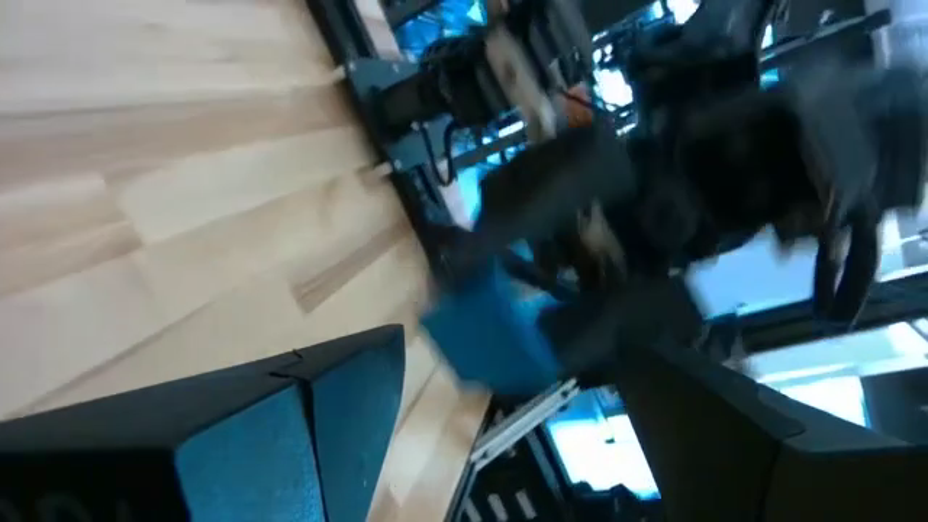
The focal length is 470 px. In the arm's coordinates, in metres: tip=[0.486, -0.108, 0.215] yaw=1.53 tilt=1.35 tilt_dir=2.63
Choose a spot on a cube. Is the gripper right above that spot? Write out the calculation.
Cube: at (486, 326)
Spot straight below the gripper: (1, 476)
Error right in the picture ≈ 0.006 m
Error up in the picture ≈ 0.012 m
Picture right, in the arm's axes = (cos(yaw), sin(yaw)) = (cos(1.53), sin(1.53)) = (0.041, 0.999)
Picture up, in the arm's axes = (-sin(yaw), cos(yaw)) = (-0.999, 0.041)
Move = error right × picture right + error up × picture up = 0.006 × (0.041, 0.999) + 0.012 × (-0.999, 0.041) = (-0.012, 0.006) m
Target = tip + move = (0.486, -0.108) + (-0.012, 0.006) = (0.474, -0.102) m
Distance to move = √((-0.012)² + 0.006²) = 0.013 m
Lined up (within 0.02 m)? 0.013 < 0.02, so yes
